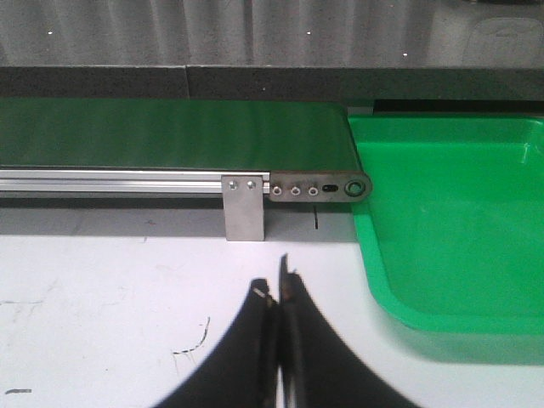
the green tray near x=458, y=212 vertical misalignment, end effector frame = 8.7 centimeters down
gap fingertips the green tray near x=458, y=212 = 33.8 centimeters
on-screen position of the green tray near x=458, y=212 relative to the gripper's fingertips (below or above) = above
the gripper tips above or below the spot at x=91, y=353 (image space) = above
